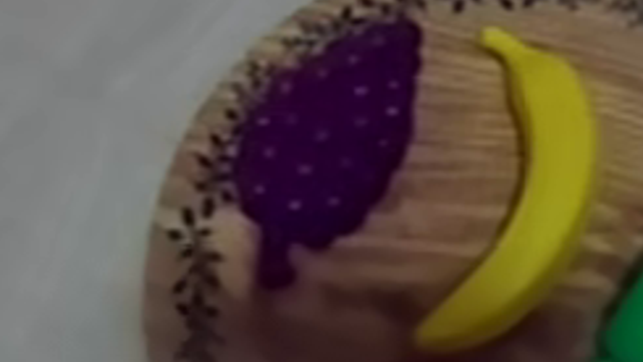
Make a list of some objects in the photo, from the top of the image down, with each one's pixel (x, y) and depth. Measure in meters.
1. yellow toy banana: [555, 116]; 0.420 m
2. purple toy grapes: [326, 140]; 0.403 m

